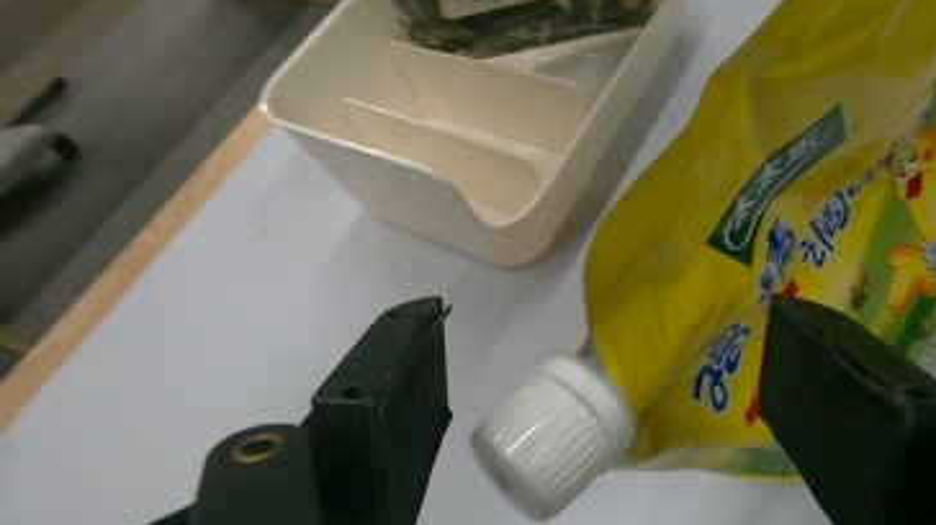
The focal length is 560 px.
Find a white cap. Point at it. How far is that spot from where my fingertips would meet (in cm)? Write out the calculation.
Where the fingertips would meet: pixel (596, 335), depth ≈ 11.2 cm
White cap: pixel (554, 433), depth ≈ 8.7 cm
Ahead = object depth - fingertip depth = 8.7 - 11.2 = -2.5 cm
Right of the fingertips ≈ -0.9 cm
Down from the fingertips ≈ 1.4 cm
Total distance = √(ahead² + right² + down²) = √((-2.5)² + (-0.9)² + 1.4²) = 3.0 cm
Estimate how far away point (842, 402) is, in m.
0.07
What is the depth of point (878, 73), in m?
0.10
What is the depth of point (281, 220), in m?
0.36
